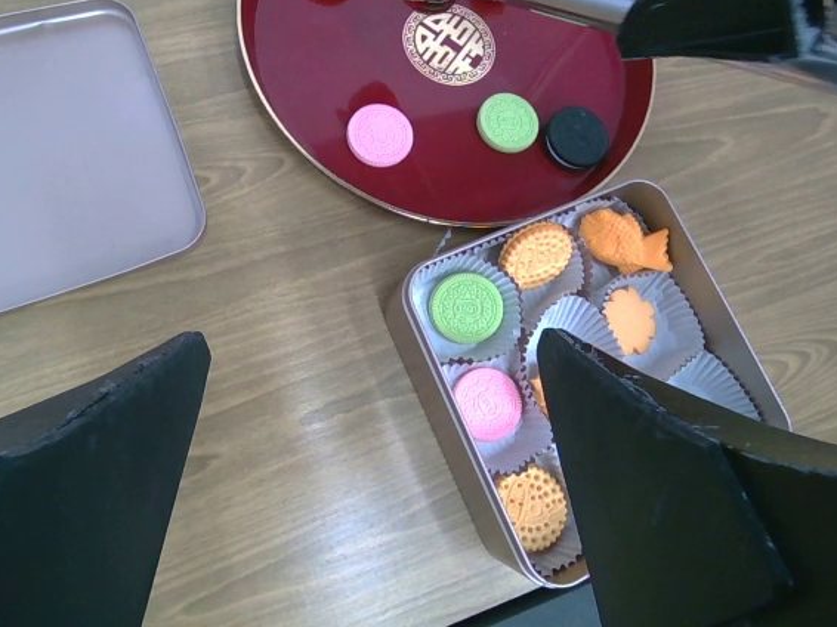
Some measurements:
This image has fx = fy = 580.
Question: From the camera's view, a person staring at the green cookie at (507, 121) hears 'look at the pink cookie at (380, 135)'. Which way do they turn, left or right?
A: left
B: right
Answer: A

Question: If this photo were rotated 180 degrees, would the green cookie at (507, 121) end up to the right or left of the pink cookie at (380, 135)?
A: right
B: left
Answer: B

